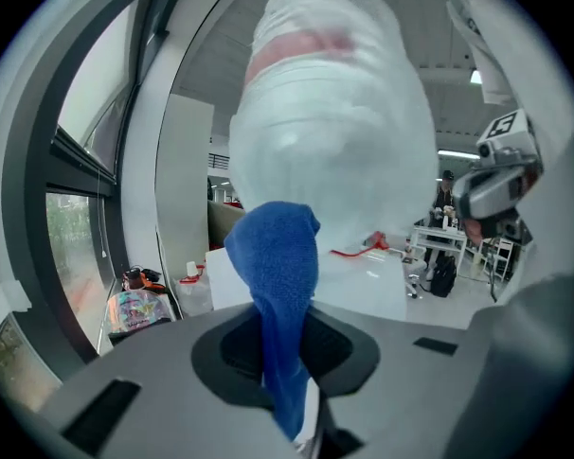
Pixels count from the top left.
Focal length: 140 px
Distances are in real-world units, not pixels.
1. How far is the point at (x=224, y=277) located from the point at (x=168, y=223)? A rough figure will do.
100 centimeters
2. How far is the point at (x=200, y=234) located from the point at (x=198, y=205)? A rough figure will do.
23 centimeters
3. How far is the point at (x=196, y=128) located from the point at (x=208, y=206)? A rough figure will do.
68 centimeters
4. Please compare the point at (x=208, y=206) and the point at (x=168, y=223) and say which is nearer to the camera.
The point at (x=168, y=223)
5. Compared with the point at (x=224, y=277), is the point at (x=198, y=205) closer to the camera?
No
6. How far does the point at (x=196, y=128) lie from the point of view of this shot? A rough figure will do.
90 centimeters
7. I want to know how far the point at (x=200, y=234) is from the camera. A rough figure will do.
106 centimeters
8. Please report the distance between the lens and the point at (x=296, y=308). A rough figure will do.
8 centimeters
